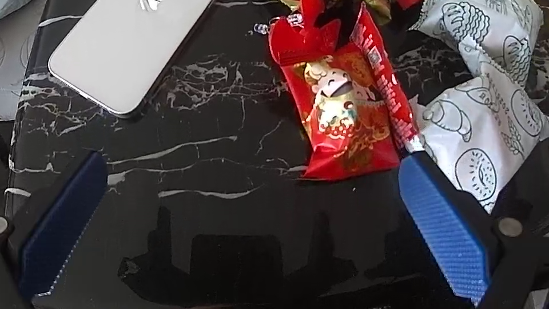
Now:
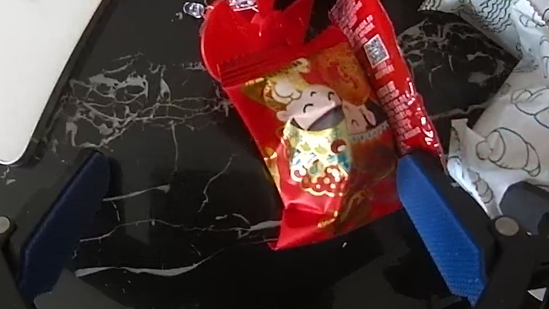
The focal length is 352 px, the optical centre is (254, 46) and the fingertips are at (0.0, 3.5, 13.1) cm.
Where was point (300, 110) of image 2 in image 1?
[326, 84]
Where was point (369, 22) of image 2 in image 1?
[370, 38]
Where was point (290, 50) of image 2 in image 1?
[323, 52]
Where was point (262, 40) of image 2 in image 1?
[305, 45]
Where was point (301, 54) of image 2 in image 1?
[329, 53]
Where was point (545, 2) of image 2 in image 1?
[505, 31]
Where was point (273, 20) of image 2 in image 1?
[313, 34]
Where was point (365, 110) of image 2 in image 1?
[368, 90]
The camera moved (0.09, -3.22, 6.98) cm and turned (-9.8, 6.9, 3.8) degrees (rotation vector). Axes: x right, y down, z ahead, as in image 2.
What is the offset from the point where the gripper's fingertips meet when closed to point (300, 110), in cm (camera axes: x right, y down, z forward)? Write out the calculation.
Match in image 1: (326, 84)
Lens distortion: small
Corrected for the turn = (326, 84) rotated by (9.8, -6.9, -3.8) degrees = (283, 20)
Disparity in y = 20 - 110 = -90 px
Pixels from centre = 20 - 46 = -26 px
Depth = (focal length * move down - pixels from centre * move ahead) / disparity = (352 * (-3.22) - (-26) * 6.98) / (-90) = (-1133.44 - (-181.48)) / (-90) = -951.96 / (-90) = 10.6 cm
Right of the camera = (x - centre x) * depth / focal length = (300 - 254) * 10.6 / 352 = 1.4 cm
Down from the camera = (y - centre y) * depth / focal length = (110 - 46) * 10.6 / 352 = 1.9 cm
Offset = (right, down, depth) - fingertips = (1.4, 1.9, 10.6) - (0.0, 3.5, 13.1) = (1.4, -1.6, -2.5) cm
Between the fingers? no
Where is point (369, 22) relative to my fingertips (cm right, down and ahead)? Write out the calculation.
Match in image 1: (370, 38)
Lens distortion: small
Corrected for the turn = (370, 38) rotated by (9.8, -6.9, -3.8) degrees = (324, -28)
Disparity in y = -28 - 22 = -50 px
Pixels from centre = -28 - 46 = -74 px
Depth = (focal length * move down - pixels from centre * move ahead) / disparity = (352 * (-3.22) - (-74) * 6.98) / (-50) = (-1133.44 - (-516.52)) / (-50) = -616.92 / (-50) = 12.3 cm
Right of the camera ≈ 4.2 cm
Down from the camera ≈ -0.9 cm
Offset = (right, down, depth) - fingertips = (4.2, -0.9, 12.3) - (0.0, 3.5, 13.1) = (4.2, -4.4, -0.8) cm
Between the fingers? no
